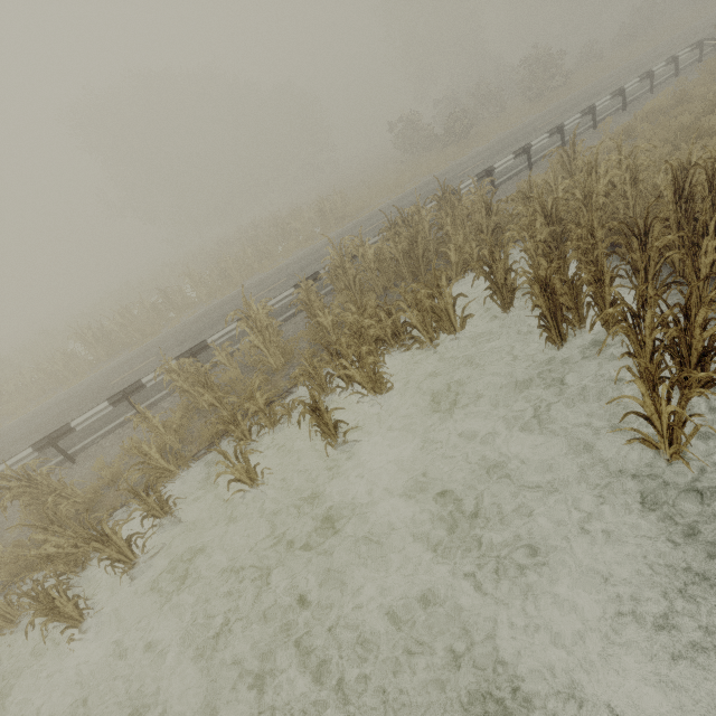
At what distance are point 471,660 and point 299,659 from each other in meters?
2.07

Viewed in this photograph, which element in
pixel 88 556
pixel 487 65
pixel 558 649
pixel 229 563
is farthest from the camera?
pixel 487 65

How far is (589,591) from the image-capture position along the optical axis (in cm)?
360

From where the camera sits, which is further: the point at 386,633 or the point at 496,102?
the point at 496,102

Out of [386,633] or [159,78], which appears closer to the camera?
[386,633]

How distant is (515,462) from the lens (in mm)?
5059

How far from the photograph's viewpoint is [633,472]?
4.23 meters

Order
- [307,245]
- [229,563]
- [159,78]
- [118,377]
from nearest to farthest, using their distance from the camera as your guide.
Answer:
[229,563] → [118,377] → [307,245] → [159,78]

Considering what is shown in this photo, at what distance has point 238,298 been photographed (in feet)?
51.3

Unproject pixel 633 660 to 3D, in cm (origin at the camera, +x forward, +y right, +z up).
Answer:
(311, 240, -263)

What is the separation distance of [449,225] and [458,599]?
8.28 m

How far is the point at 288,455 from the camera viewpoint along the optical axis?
24.5 feet

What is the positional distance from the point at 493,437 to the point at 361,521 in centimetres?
241

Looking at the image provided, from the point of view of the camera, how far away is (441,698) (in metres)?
3.54

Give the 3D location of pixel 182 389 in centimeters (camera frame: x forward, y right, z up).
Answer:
(823, -402, -73)

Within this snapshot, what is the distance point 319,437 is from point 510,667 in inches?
190

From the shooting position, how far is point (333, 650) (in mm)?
4258

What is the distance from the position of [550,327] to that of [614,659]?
428cm

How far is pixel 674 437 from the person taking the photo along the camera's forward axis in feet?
12.7

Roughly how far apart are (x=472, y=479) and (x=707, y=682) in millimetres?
2722

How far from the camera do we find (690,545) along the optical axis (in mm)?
3490

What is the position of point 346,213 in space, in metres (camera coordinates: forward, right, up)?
(22.28, -0.73, 9.02)

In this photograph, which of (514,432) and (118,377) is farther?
(118,377)
